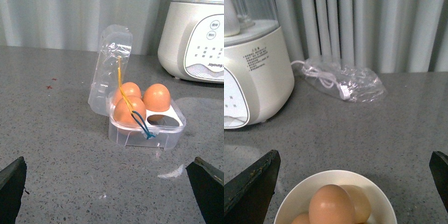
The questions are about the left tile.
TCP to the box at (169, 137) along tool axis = 14 cm
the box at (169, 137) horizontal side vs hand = Right
